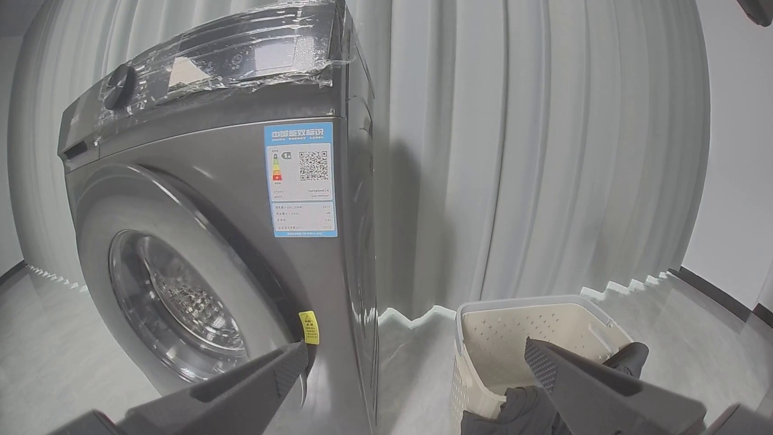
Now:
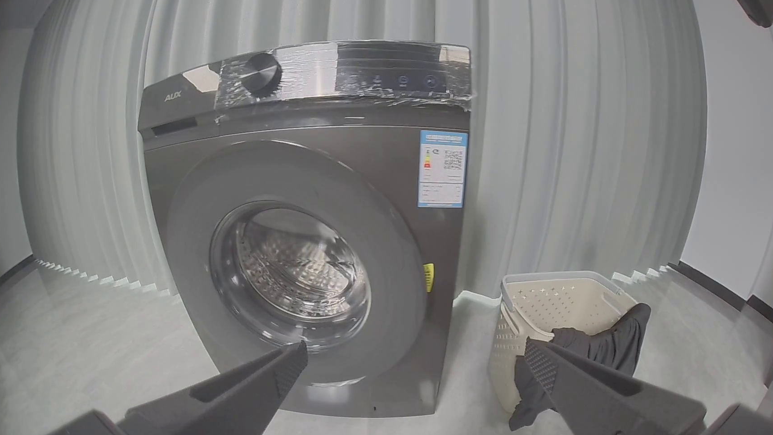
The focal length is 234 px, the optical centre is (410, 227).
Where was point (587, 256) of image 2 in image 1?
[578, 264]
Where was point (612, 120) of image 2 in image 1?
[605, 111]
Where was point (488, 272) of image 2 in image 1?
[461, 284]
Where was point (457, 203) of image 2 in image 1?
[329, 231]
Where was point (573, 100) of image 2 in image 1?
[558, 88]
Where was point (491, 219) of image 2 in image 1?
[461, 228]
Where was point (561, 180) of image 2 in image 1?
[546, 182]
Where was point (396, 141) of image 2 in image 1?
[235, 146]
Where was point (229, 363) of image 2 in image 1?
[161, 385]
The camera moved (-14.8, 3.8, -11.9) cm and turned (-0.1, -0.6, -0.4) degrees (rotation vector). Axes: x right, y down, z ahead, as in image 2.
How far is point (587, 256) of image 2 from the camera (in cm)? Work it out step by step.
Same point in image 1: (578, 264)
Lens distortion: too large to triangulate
Depth by eye ≈ 107.9 cm
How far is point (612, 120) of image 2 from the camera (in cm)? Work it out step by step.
Same point in image 1: (605, 111)
Lens distortion: too large to triangulate
Depth by eye ≈ 85.3 cm
